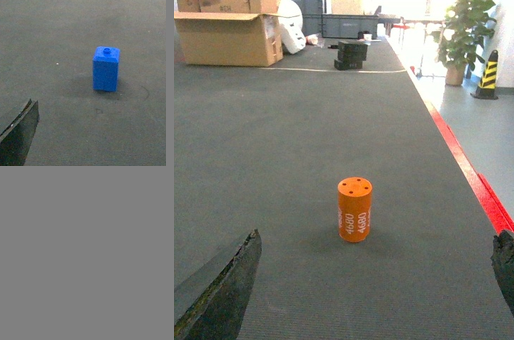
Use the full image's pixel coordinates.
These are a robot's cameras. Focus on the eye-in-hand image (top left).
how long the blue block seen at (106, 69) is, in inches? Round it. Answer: 3
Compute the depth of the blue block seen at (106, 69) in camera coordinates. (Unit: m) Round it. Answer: 0.39
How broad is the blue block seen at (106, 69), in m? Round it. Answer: 0.04
